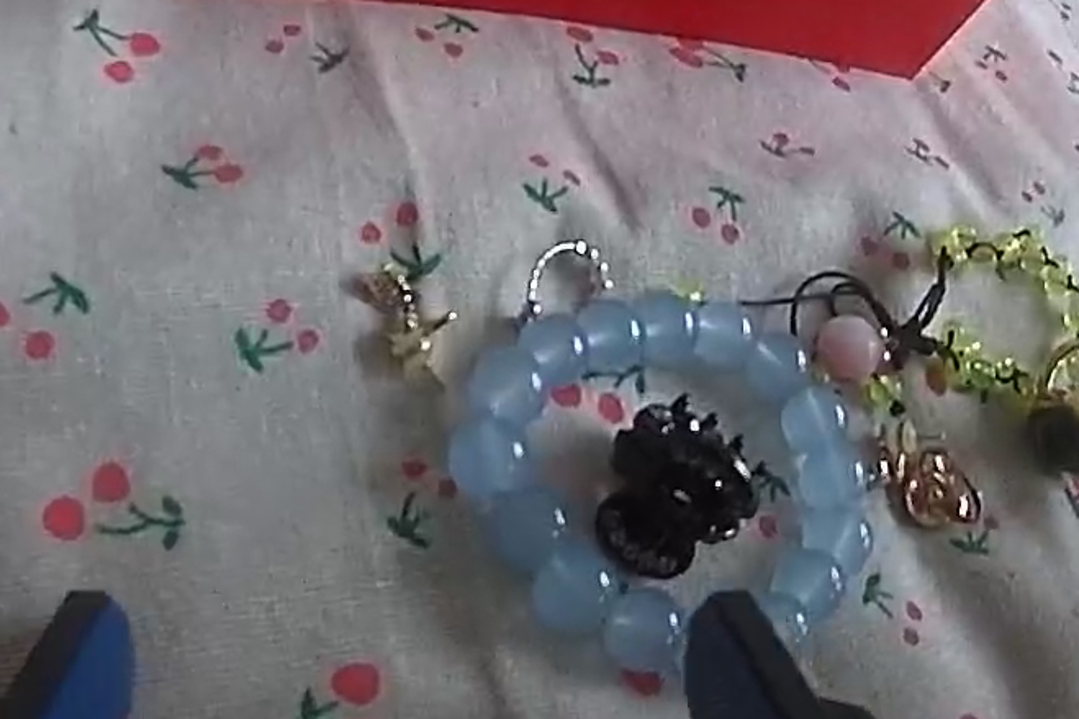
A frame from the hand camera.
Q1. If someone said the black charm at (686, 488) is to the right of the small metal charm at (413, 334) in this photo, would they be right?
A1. yes

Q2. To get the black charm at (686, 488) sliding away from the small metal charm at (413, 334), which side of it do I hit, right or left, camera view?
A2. left

